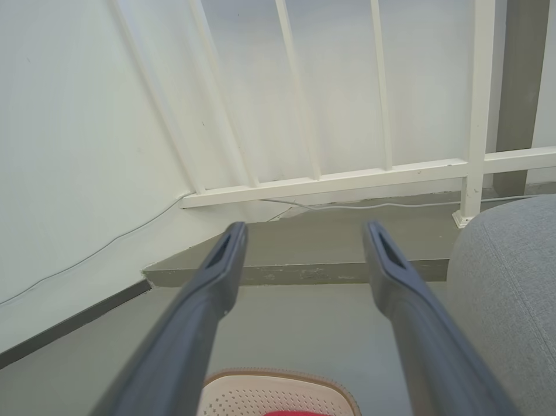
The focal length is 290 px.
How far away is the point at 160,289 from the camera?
98.8cm

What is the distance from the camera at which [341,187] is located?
78.8 cm

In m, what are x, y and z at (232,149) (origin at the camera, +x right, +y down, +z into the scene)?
(-0.154, -0.202, 0.992)

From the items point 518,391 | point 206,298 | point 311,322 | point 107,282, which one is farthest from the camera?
point 107,282

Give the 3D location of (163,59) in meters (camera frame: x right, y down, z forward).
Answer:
(-0.322, -0.421, 0.811)

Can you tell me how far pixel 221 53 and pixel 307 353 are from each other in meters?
0.874

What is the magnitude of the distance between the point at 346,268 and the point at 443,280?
0.795 ft

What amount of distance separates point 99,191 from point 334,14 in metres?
0.845

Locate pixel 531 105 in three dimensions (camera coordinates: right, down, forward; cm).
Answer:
(70.7, -28.8, 73.3)

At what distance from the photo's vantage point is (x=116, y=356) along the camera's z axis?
2.556ft

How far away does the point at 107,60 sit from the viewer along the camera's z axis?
0.755 meters

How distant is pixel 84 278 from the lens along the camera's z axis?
0.897m

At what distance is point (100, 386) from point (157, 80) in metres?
0.803

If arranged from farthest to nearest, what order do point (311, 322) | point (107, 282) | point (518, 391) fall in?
point (107, 282) > point (311, 322) > point (518, 391)

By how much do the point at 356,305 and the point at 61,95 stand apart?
3.007 ft

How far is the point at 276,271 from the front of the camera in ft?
2.705

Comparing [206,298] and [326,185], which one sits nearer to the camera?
[206,298]

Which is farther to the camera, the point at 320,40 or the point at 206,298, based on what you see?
the point at 320,40

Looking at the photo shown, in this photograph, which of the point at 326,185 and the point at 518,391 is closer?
the point at 518,391

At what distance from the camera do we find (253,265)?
0.843 metres

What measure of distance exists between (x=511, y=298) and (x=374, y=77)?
757 millimetres

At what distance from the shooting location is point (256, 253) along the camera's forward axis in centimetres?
89.5

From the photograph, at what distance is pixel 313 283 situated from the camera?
810mm
